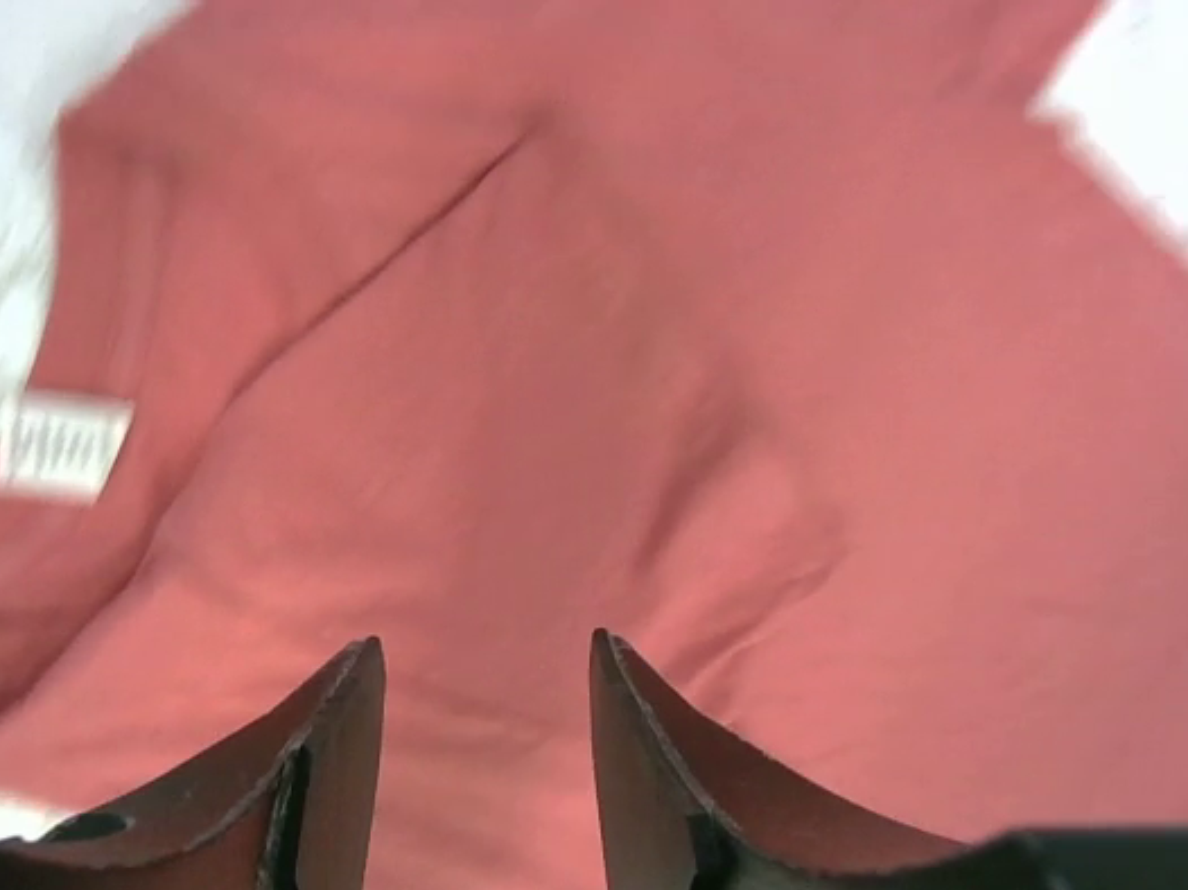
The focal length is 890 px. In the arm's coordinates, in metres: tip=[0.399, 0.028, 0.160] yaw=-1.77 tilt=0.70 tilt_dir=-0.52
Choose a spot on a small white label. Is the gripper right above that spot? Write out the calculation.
Small white label: at (59, 439)
Going straight down, the gripper lands at: (373, 505)
Offset right in the picture ≈ -0.093 m
Offset up in the picture ≈ 0.025 m
Picture right, in the arm's axes = (cos(yaw), sin(yaw)) = (cos(-1.77), sin(-1.77)) = (-0.198, -0.980)
Picture up, in the arm's axes = (-sin(yaw), cos(yaw)) = (0.980, -0.198)
Move = offset right × picture right + offset up × picture up = -0.093 × (-0.198, -0.980) + 0.025 × (0.980, -0.198) = (0.043, 0.086) m
New position = tip + move = (0.399, 0.028) + (0.043, 0.086) = (0.442, 0.114) m
Length of the move = √(0.043² + 0.086²) = 0.096 m
Lined up (within 0.02 m)? 0.096 ≥ 0.02, so no
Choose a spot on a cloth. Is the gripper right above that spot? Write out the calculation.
Cloth: at (712, 328)
Going straight down, the gripper lands at: (373, 505)
Offset right in the picture ≈ 0.118 m
Offset up in the picture ≈ 0.056 m
Picture right, in the arm's axes = (cos(yaw), sin(yaw)) = (cos(-1.77), sin(-1.77)) = (-0.198, -0.980)
Picture up, in the arm's axes = (-sin(yaw), cos(yaw)) = (0.980, -0.198)
Move = offset right × picture right + offset up × picture up = 0.118 × (-0.198, -0.980) + 0.056 × (0.980, -0.198) = (0.032, -0.127) m
New position = tip + move = (0.399, 0.028) + (0.032, -0.127) = (0.431, -0.099) m
Length of the move = √(0.032² + (-0.127)²) = 0.131 m
Lined up (within 0.02 m)? 0.131 ≥ 0.02, so no
